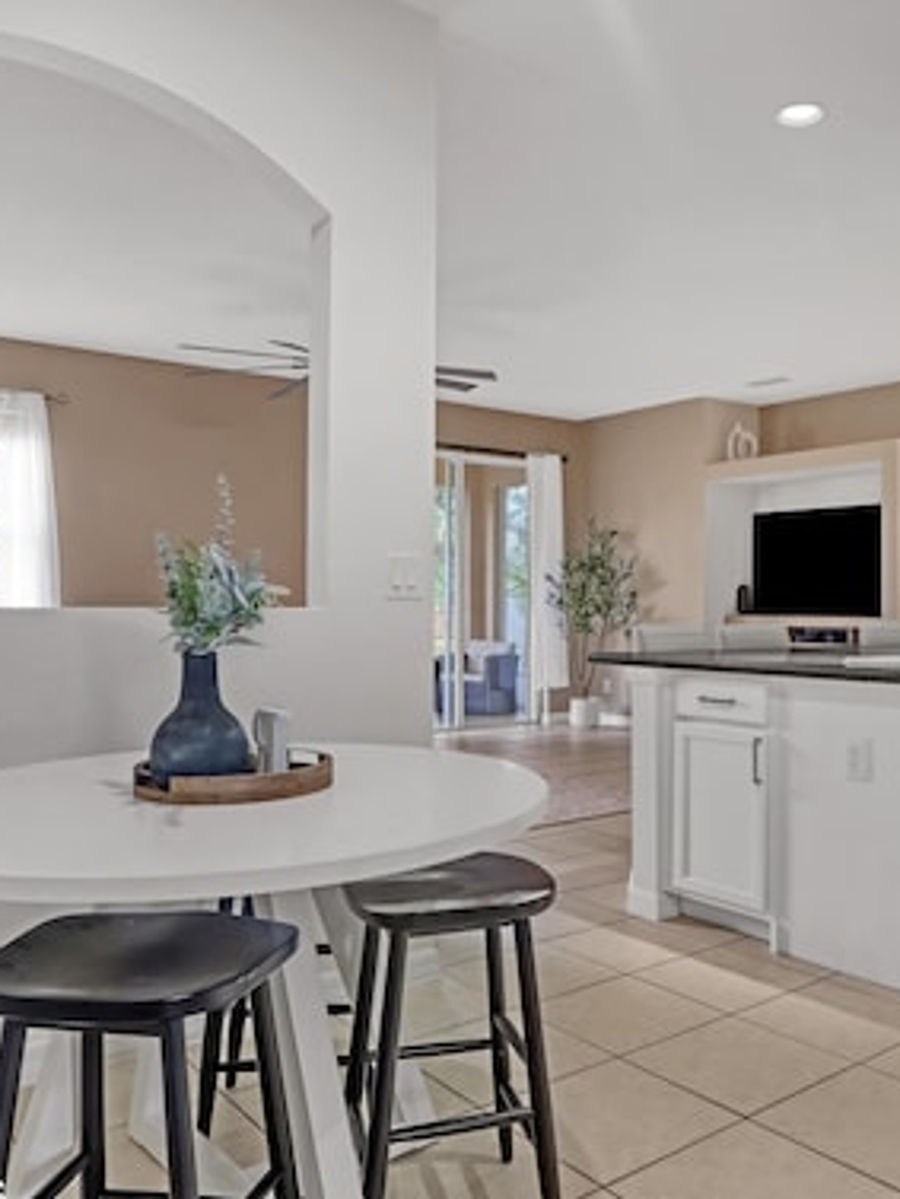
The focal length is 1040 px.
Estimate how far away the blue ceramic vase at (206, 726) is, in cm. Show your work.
Edge pixels: (200, 651), (200, 776)
Actual size ≈ 21.0 cm
Size in pixels = 776 − 651 = 125 px
Depth = focal length × actual size ÷ size in pixels = 1040 × 21.0 ÷ 125 = 174.7 cm
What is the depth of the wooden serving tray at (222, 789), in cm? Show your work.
Edge pixels: (133, 787), (334, 771)
Actual size ≈ 32.2 cm
Size in pixels = √((334 − 133)² + (787 − 771)²) = 202 px
Depth = focal length × actual size ÷ size in pixels = 1040 × 32.2 ÷ 202 = 165.8 cm
